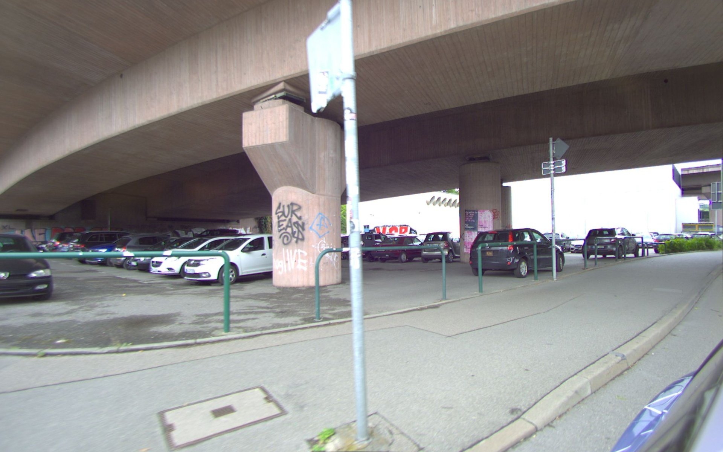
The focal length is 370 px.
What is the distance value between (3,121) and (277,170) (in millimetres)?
15644

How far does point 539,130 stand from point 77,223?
3974 cm

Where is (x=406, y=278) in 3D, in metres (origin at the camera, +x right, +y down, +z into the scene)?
(1.54, 1.66, 11.47)

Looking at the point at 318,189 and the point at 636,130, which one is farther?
the point at 636,130

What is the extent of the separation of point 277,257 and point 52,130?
42.3 ft

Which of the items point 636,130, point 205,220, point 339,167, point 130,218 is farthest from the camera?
point 205,220

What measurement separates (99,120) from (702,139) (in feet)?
84.0

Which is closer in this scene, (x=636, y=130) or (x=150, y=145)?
(x=150, y=145)

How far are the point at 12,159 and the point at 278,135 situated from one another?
20.0 m

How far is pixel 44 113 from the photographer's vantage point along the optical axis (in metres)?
16.0

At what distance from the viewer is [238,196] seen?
28010 millimetres

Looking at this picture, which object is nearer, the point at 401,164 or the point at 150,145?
the point at 150,145

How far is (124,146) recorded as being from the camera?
46.2ft

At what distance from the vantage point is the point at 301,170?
9659 mm

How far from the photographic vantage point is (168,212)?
121 feet

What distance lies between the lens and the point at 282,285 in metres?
10.2

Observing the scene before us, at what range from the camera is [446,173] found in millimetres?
22731

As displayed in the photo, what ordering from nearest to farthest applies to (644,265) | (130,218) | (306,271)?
(306,271) → (644,265) → (130,218)

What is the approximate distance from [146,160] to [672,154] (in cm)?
2639

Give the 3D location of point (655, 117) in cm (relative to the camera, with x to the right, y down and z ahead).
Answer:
(1222, -411, 1531)

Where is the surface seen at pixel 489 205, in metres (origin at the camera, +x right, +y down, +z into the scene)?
(6.25, -0.75, 17.59)

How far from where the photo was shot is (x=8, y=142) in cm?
1955

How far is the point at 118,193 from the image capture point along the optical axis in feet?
125
